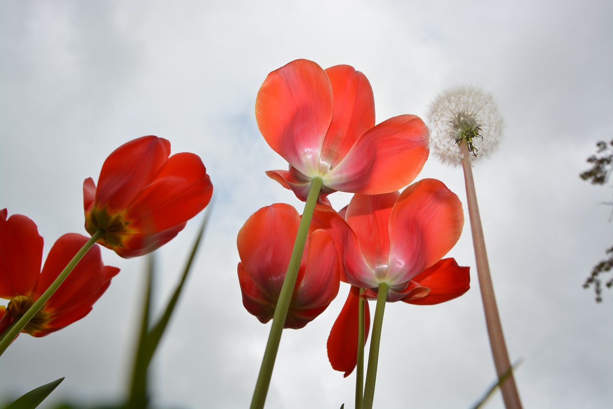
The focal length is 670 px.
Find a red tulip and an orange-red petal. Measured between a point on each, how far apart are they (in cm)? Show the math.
Red tulip: at (396, 253), depth: about 35.2 cm
Orange-red petal: at (296, 112), depth: about 34.2 cm
Gap in the image plane: about 9.0 cm
Depth gap = 35.2 - 34.2 = 1.0 cm
Straight-line distance = sqrt(gap in the image plane^2 + depth gap^2) = sqrt(9.0^2 + 1.0^2) = 9.1 cm
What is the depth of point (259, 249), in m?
0.331
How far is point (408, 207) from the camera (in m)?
0.348
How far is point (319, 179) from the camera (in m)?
0.341
